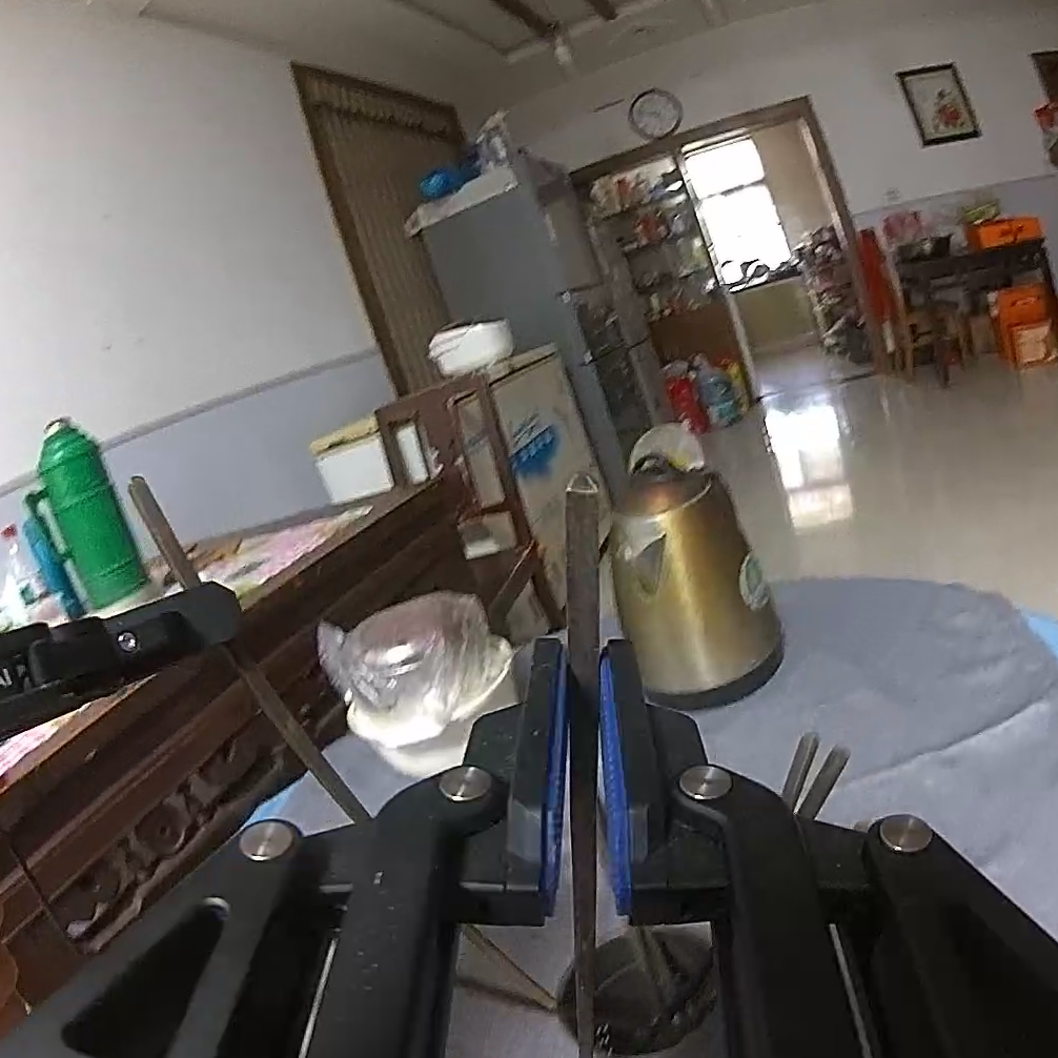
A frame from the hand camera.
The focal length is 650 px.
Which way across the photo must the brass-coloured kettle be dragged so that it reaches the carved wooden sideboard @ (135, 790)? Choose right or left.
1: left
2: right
1: left
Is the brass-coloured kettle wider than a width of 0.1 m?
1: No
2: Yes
2: Yes
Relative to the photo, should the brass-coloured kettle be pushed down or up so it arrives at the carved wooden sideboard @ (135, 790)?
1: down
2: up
1: down
